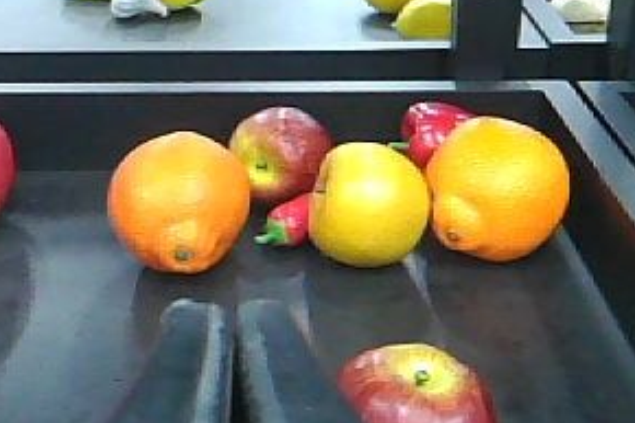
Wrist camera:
What width must the gripper clear to close on the orange located at (180, 189) in inches? Format: JSON
Answer:
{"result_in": 3.6}
